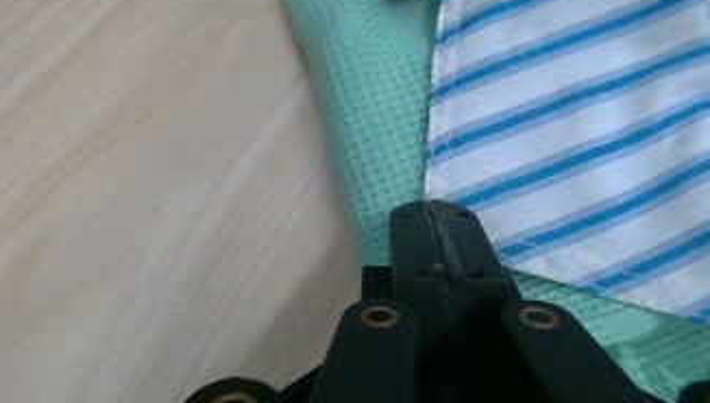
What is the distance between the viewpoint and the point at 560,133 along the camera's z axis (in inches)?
4.16

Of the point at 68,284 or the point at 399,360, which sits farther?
the point at 68,284

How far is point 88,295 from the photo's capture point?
4.62 inches

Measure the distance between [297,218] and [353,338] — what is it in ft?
0.207

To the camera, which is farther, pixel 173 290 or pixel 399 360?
pixel 173 290

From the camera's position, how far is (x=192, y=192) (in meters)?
0.127

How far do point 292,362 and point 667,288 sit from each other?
85 mm

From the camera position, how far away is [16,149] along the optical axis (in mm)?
130

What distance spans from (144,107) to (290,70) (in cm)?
4.1

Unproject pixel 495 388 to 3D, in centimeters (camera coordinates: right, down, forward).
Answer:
(2.2, 2.9, 7.2)

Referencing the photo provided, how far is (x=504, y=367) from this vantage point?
2.64 inches

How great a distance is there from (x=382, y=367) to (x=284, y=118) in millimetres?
90

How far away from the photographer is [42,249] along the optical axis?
4.76 inches

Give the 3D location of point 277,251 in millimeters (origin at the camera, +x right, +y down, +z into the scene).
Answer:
(-19, 13, 122)

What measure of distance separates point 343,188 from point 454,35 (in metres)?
0.047

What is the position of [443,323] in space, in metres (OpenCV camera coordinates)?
(0.014, 0.020, 0.075)

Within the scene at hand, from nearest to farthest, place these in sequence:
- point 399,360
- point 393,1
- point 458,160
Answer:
point 399,360
point 458,160
point 393,1

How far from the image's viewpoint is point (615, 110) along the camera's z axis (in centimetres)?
10.9

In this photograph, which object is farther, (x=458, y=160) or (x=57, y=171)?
(x=57, y=171)

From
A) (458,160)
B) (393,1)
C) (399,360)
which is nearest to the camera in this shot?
(399,360)

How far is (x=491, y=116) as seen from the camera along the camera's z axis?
0.107m

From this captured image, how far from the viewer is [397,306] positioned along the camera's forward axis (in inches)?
2.84

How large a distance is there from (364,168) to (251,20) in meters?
0.073
